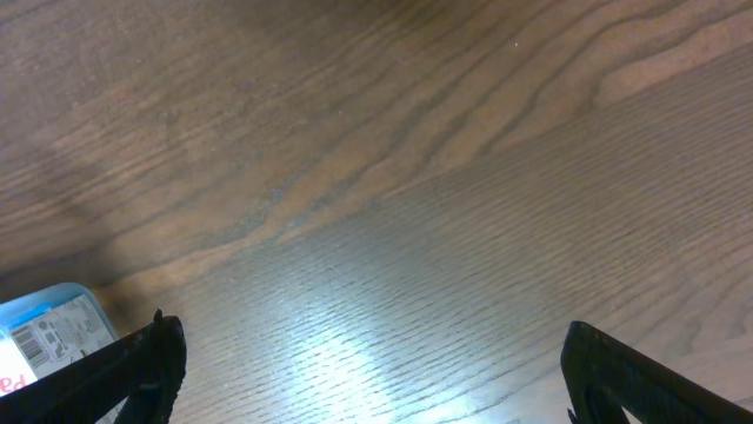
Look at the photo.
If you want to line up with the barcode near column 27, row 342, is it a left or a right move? left
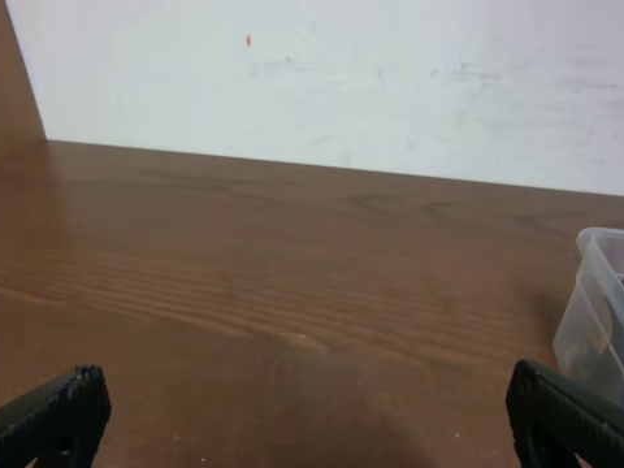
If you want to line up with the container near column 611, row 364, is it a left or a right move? right
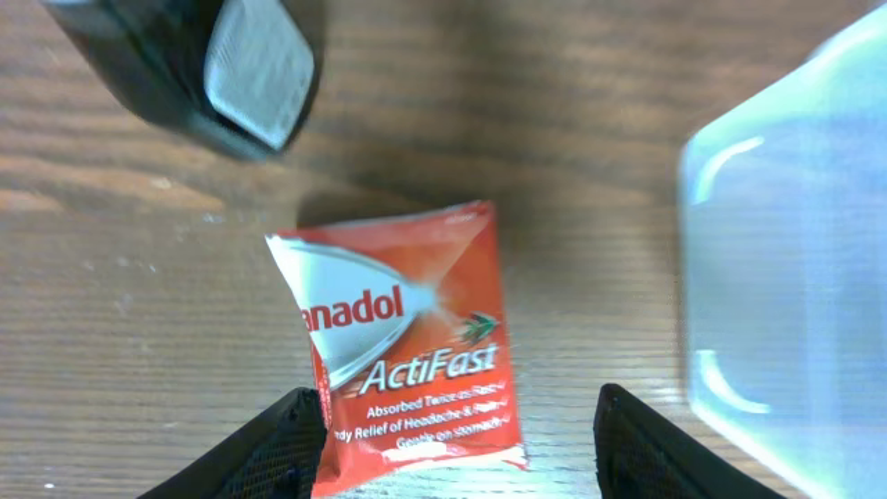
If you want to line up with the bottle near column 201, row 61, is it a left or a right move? left
